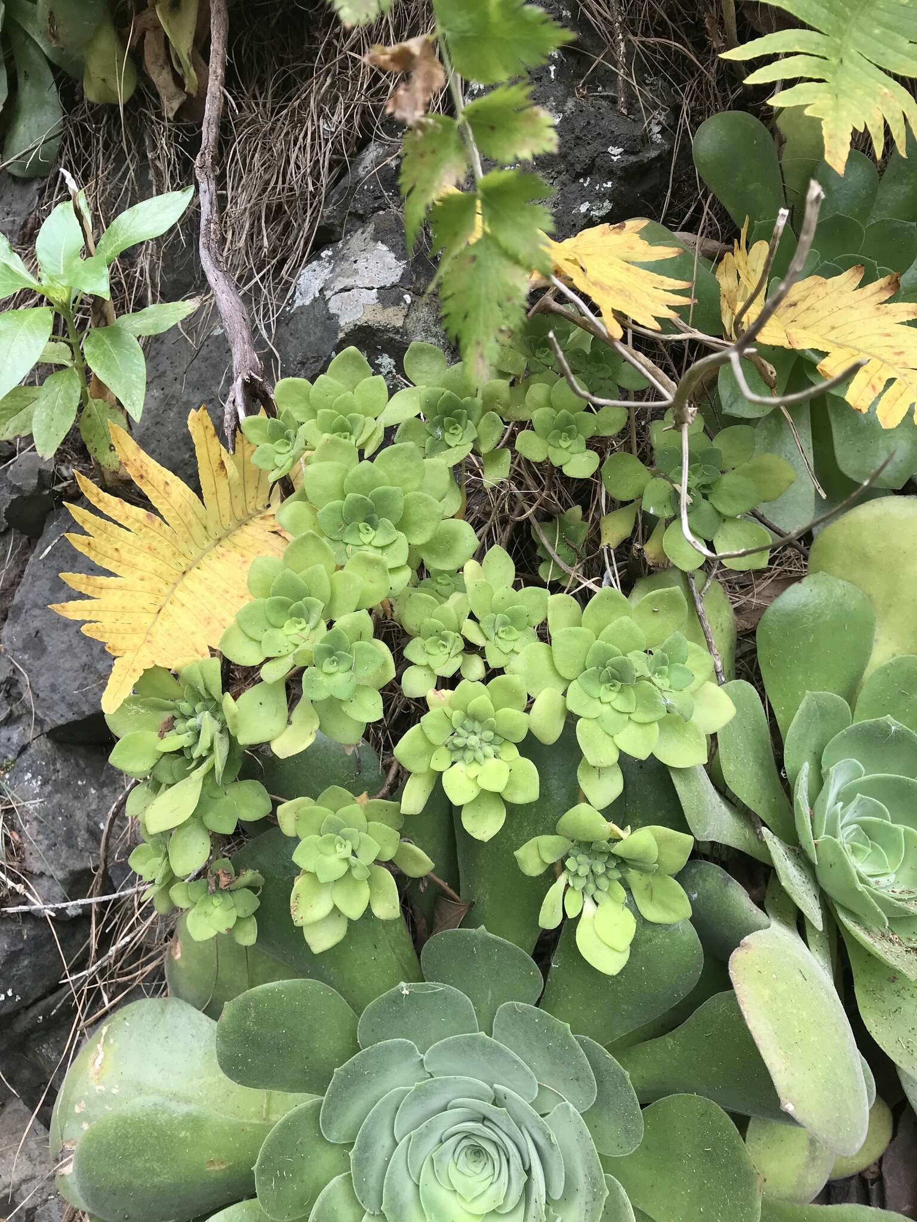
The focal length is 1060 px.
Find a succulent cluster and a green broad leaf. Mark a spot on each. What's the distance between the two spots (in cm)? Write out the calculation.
Succulent cluster: pixel (182, 780), depth ≈ 39.2 cm
Green broad leaf: pixel (802, 1036), depth ≈ 35.5 cm
Offset in the image plane ≈ 23.2 cm
Depth offset = 39.2 - 35.5 = 3.7 cm
Straight-line distance = √(offset in the image plane² + depth offset²) = √(23.2² + 3.7²) = 23.5 cm
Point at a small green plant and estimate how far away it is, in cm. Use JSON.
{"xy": [707, 485], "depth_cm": 43.9}
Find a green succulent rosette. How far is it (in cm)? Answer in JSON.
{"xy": [622, 685], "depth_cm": 38.5}
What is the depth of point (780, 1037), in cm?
35.1
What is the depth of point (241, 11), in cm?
57.0
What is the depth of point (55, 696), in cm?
53.5
